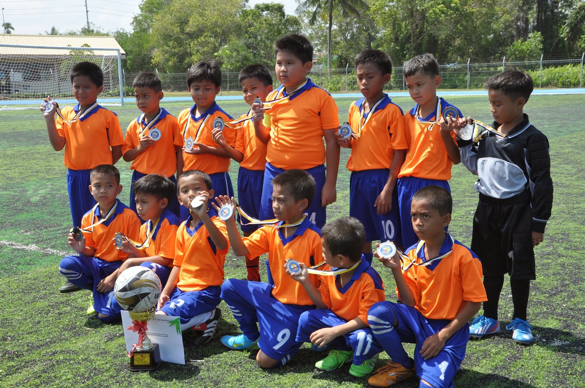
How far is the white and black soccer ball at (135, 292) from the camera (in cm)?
285.0
